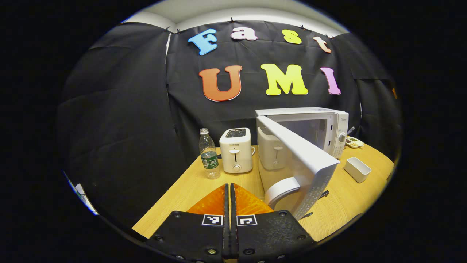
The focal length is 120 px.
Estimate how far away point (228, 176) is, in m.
0.42
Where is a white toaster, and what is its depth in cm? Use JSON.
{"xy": [235, 139], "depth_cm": 41.4}
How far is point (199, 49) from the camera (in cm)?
65.6
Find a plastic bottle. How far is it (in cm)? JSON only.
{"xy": [208, 152], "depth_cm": 38.5}
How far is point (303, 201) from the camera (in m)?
0.08
